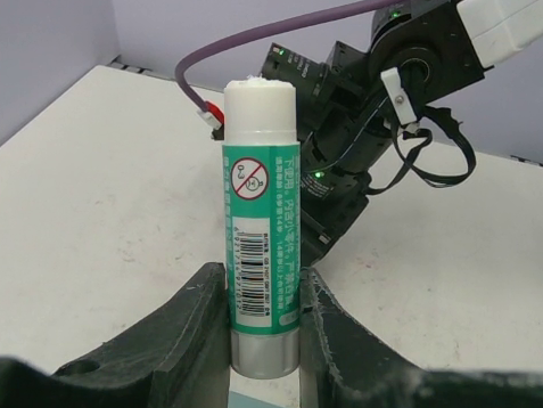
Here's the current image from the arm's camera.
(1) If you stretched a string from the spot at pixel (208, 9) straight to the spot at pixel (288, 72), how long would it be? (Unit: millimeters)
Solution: About 460 mm.
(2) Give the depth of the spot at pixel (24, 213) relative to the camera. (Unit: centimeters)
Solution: About 55.4 cm.
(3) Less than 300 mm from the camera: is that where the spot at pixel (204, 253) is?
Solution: No.
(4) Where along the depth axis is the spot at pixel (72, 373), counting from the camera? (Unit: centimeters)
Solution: About 7.1 cm.
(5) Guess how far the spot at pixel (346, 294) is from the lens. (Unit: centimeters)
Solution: About 49.9 cm.
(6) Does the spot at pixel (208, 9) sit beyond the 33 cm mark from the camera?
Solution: Yes.
